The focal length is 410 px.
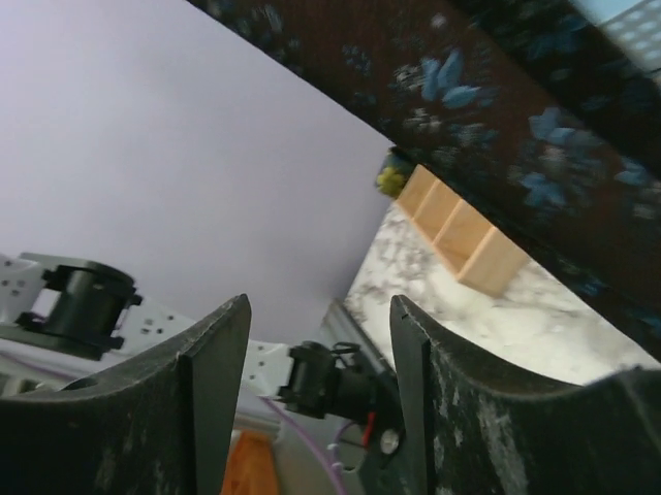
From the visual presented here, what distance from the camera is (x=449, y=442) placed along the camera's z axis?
0.070m

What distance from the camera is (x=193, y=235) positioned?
73.6cm

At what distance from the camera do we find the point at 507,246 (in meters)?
0.400

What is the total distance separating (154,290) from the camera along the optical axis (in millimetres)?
744

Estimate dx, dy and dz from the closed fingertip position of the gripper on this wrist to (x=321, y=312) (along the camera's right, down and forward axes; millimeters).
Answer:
(-19, 109, 685)

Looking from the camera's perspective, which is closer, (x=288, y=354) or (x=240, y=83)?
(x=288, y=354)

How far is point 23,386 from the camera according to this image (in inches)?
24.62

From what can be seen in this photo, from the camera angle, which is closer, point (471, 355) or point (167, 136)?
point (471, 355)

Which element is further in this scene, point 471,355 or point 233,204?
point 233,204

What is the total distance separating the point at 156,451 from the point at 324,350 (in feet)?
1.550

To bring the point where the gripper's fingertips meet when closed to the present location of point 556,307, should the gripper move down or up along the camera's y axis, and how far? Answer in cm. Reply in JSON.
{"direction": "down", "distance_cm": 3.2}

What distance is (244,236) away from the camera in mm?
759

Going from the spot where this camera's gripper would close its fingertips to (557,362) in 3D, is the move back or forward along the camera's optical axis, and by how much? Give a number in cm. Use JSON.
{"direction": "forward", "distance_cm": 18.9}

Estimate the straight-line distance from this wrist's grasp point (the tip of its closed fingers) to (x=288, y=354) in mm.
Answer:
372

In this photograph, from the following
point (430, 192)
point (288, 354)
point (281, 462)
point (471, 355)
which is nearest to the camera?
point (471, 355)

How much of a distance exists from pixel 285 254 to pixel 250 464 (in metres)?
0.400

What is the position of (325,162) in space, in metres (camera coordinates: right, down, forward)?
(-0.015, -0.166, 0.762)

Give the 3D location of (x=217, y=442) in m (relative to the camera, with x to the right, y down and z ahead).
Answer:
(-0.031, 0.051, 0.106)

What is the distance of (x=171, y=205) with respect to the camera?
0.715 m

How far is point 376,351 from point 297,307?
0.253 m

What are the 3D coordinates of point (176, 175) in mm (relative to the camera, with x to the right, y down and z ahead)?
(-276, -131, 705)

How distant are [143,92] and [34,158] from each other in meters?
0.203

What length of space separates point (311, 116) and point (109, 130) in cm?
34.0

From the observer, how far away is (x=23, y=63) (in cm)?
61.2

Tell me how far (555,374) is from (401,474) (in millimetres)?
219

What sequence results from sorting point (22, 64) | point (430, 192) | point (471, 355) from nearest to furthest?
point (471, 355) < point (430, 192) < point (22, 64)

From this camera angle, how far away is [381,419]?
527 mm
